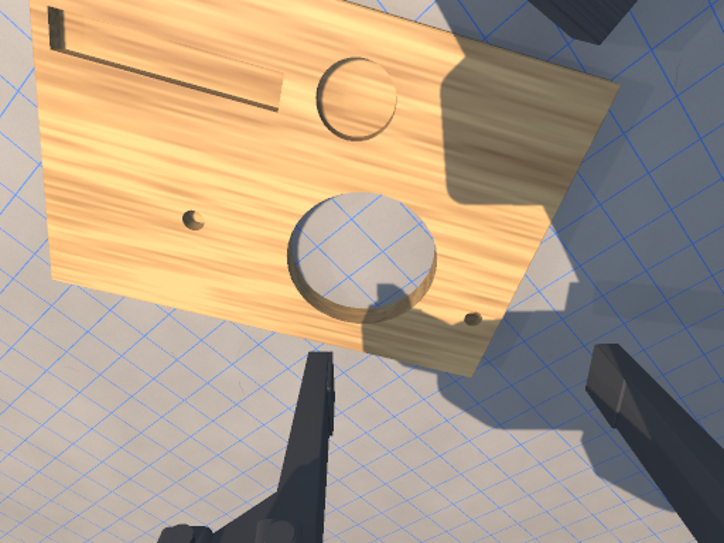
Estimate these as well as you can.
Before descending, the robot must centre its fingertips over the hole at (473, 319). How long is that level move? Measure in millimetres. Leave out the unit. 27
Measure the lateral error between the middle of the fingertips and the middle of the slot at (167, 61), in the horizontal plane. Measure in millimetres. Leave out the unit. 109
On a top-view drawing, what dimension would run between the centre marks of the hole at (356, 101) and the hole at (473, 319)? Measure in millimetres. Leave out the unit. 91
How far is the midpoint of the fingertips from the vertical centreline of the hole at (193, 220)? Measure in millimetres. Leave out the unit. 89
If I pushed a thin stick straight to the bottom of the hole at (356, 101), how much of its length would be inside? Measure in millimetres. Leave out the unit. 6
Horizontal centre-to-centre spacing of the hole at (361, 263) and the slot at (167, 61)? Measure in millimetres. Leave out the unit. 88
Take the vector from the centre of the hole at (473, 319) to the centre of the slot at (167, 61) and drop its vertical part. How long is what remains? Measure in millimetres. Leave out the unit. 135
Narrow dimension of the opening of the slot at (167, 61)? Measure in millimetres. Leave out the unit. 12
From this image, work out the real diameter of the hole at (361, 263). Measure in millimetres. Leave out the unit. 54
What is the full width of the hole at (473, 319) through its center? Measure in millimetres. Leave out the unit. 7
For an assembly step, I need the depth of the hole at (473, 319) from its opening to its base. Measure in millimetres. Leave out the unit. 8
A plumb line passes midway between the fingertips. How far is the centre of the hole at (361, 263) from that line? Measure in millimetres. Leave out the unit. 29
